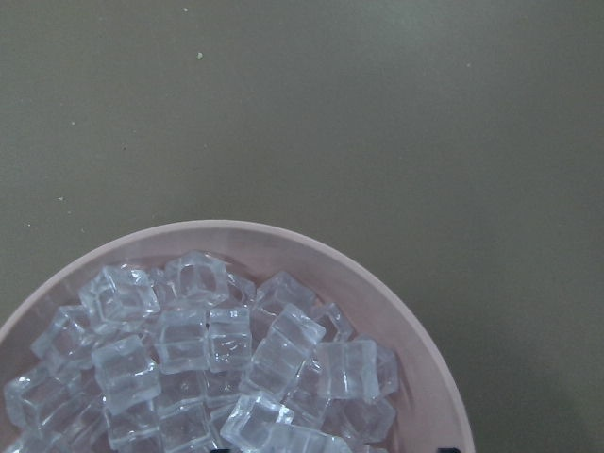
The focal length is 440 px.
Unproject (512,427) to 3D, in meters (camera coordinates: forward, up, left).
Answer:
(0.259, -0.118, -0.124)

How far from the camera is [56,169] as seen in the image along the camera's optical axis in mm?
278

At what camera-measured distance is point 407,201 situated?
0.28 m

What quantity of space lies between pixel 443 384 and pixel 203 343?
106 millimetres

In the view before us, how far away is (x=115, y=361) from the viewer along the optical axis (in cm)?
19.1

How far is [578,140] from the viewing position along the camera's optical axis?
0.928 ft

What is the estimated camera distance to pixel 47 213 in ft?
0.90

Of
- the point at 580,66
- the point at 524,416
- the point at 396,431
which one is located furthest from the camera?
the point at 580,66

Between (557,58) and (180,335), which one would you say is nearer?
(180,335)

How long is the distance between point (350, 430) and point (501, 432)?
0.11m

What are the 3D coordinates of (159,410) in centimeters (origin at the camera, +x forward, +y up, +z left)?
(20.0, -8.3, 6.5)

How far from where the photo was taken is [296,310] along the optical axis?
203 mm

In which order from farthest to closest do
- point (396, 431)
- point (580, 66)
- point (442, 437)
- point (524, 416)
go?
1. point (580, 66)
2. point (524, 416)
3. point (396, 431)
4. point (442, 437)

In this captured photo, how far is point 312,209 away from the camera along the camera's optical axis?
27.6 centimetres

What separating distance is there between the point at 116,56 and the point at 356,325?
0.759 ft

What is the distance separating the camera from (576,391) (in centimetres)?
26.2

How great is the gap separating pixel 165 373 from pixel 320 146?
162mm

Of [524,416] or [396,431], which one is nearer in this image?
[396,431]

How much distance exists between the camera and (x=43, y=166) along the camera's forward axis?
10.96 inches

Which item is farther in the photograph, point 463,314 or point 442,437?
point 463,314

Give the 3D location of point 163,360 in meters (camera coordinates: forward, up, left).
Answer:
(0.198, -0.059, 0.063)

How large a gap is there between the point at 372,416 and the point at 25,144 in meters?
0.27

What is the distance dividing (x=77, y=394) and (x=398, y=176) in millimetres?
210
